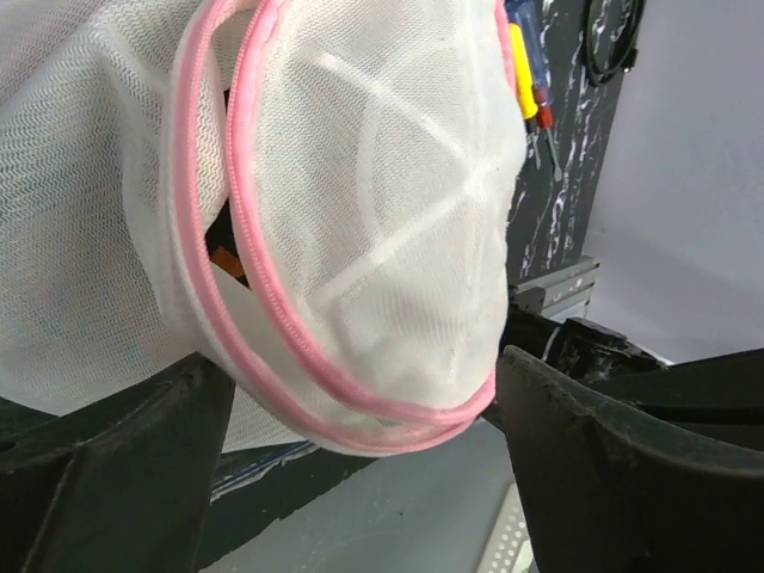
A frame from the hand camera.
[request] How far off are the gripper fingertips from the bag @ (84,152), in cm? Just the number.
[reply] 8.8
